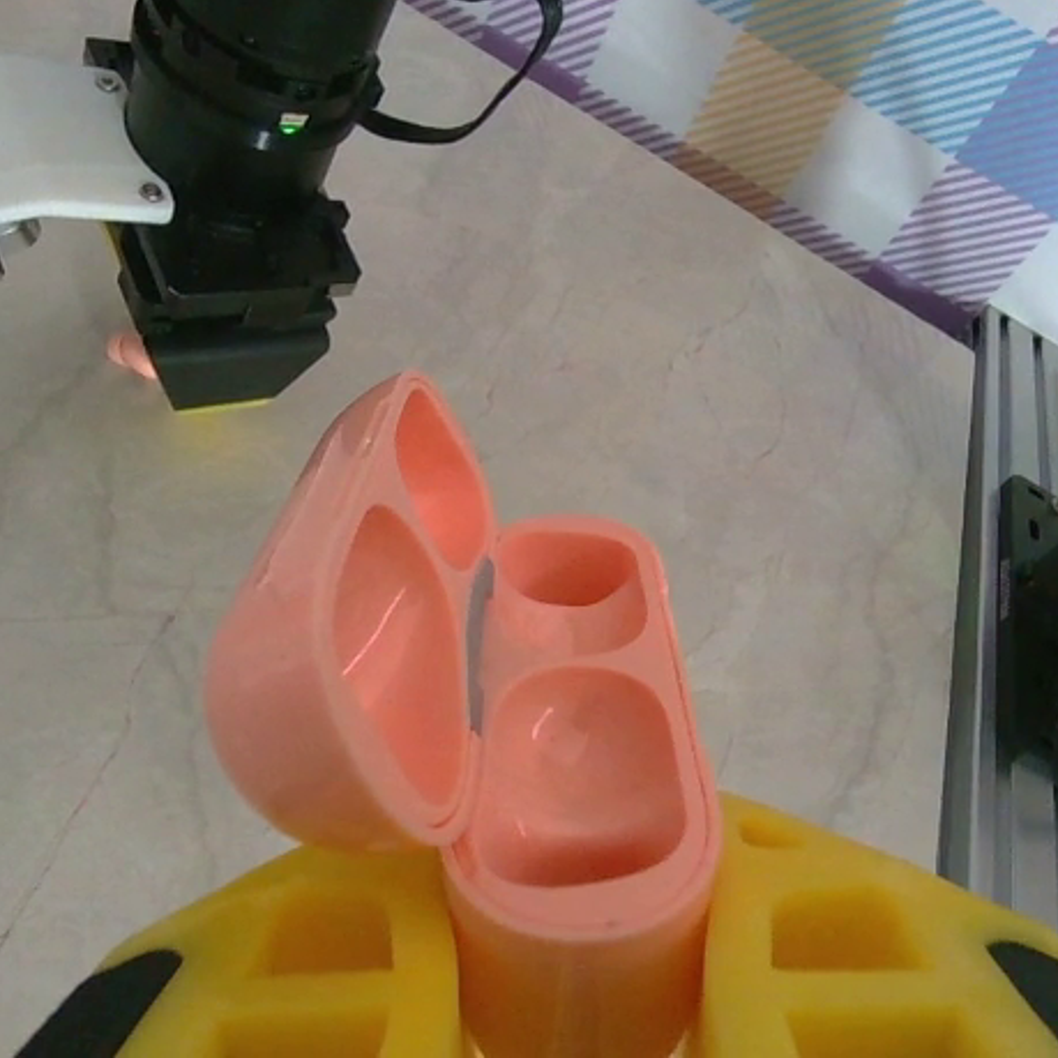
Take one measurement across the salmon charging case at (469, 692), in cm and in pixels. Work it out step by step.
Actual span ≈ 4.4 cm
Opposite edges: (288, 500), (701, 940)
Apparent span = √((701 − 288)² + (940 − 500)²) = 603 px
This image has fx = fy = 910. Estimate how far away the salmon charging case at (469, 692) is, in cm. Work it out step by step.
Depth = focal length × actual span / apparent span = 910 × 4.4 / 603 = 6.6 cm
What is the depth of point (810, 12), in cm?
61.3
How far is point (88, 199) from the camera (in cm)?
23.7
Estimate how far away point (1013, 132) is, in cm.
61.5
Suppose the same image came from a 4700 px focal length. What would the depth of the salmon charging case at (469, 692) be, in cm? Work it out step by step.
Depth = focal length × actual span / apparent span = 4700 × 4.4 / 603 = 34.3 cm
